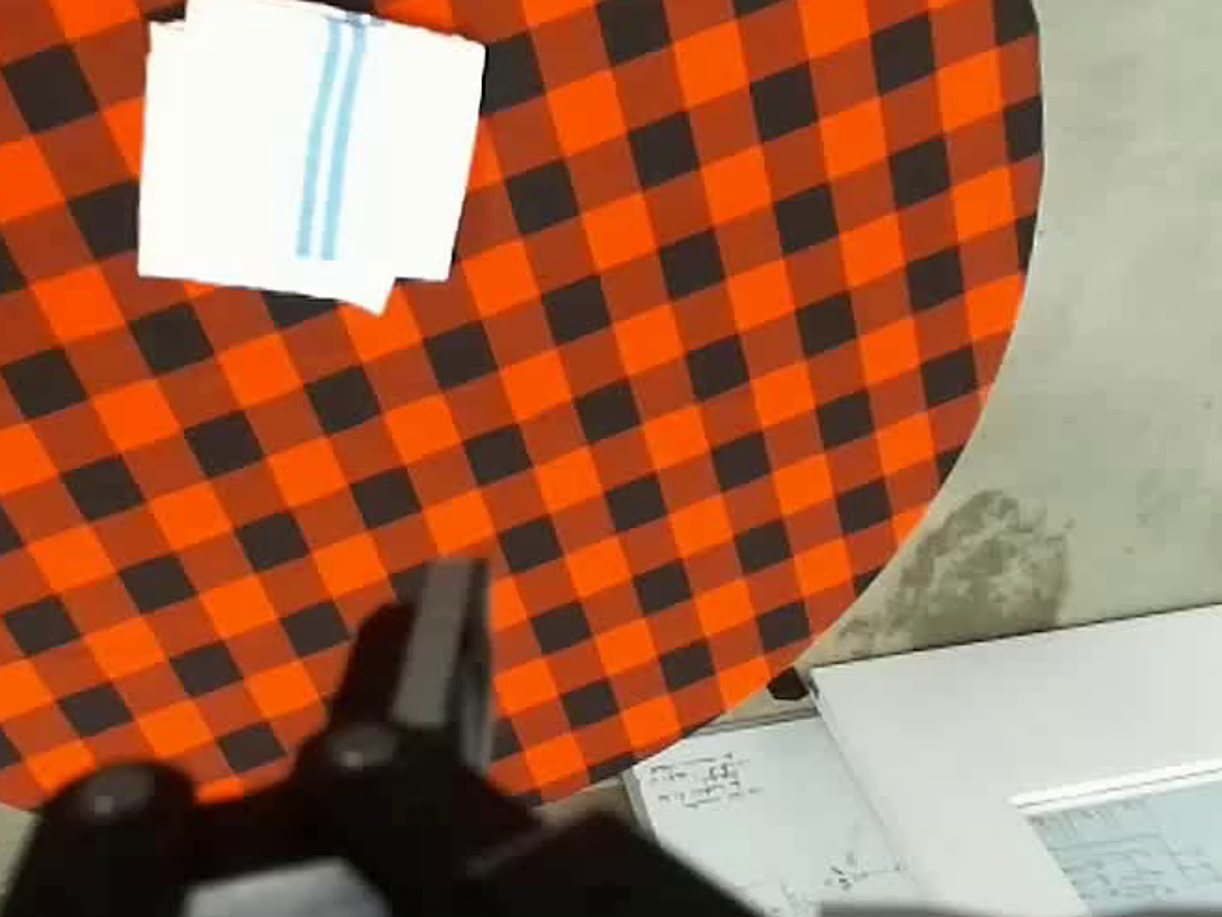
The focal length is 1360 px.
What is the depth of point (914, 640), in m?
2.05
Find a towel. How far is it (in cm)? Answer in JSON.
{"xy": [307, 97], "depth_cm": 76.8}
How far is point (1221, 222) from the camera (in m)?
1.79
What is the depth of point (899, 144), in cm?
87.1
